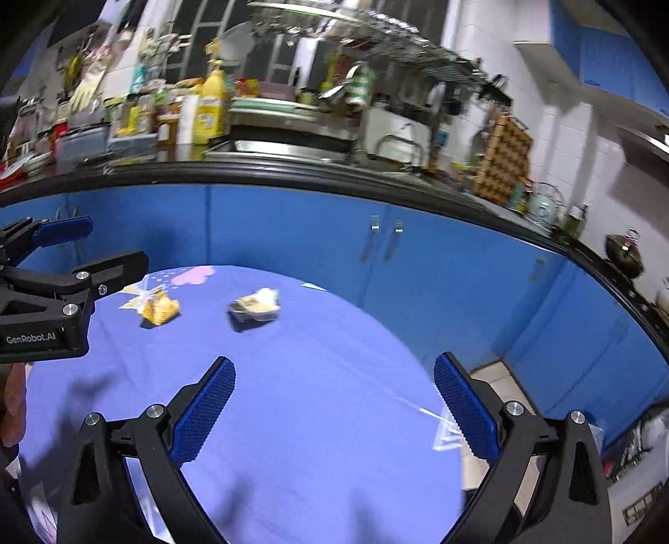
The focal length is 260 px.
Measured from the camera, the surface at (x=211, y=313) is 342 mm away.
Measured from the camera, the surface at (x=471, y=266) is 692 mm away.
Measured from the camera, the surface at (x=337, y=421) is 255 mm away.
Measured from the camera, the surface at (x=401, y=423) is 264 mm away.
Measured from the camera, the surface at (x=431, y=405) is 293 mm away.
Measured from the camera, the surface at (x=412, y=91) is 790 mm away.
The camera's distance to the surface at (x=511, y=372) comes out to 1165 mm.
